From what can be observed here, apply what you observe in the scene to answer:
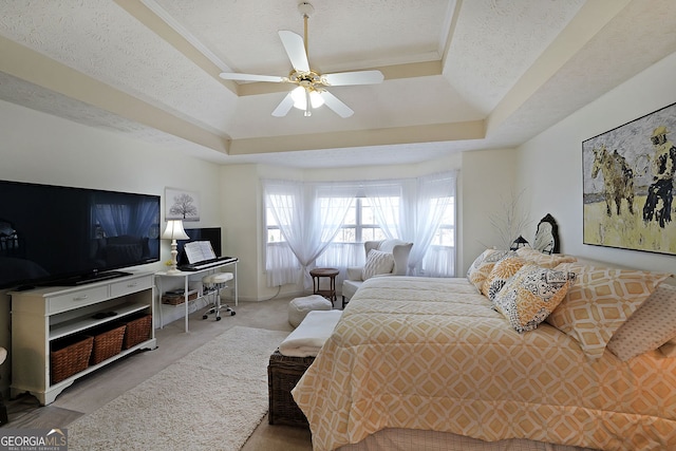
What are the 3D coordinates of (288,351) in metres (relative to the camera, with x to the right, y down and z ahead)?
(-0.32, 0.82, 1.85)

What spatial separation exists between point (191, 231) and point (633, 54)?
183 inches

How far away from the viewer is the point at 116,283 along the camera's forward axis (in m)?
2.60

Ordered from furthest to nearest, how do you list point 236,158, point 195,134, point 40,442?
point 236,158
point 195,134
point 40,442

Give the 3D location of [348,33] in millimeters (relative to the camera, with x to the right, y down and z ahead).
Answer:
(90, -1717, 2525)

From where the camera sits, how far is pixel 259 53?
279 cm

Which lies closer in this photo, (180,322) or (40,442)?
(40,442)

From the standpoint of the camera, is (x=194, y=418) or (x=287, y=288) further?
(x=287, y=288)

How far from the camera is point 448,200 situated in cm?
420

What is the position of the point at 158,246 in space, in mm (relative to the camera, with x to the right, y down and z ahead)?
(-2097, 247, 3312)

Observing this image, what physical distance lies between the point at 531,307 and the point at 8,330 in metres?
3.67

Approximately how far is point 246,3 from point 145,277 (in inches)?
105

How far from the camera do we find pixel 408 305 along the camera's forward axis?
193 cm

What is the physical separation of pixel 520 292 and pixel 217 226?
4.40 meters

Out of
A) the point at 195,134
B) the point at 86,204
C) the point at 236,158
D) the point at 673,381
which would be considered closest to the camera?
the point at 673,381

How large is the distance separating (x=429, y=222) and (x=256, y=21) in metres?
3.41

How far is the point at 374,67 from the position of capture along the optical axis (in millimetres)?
3035

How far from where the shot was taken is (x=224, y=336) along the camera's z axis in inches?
127

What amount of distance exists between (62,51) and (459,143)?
383cm

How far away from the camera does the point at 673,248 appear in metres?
1.58

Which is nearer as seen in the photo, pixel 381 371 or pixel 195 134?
pixel 381 371

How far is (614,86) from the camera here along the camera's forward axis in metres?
2.00

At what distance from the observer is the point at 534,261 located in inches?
84.7
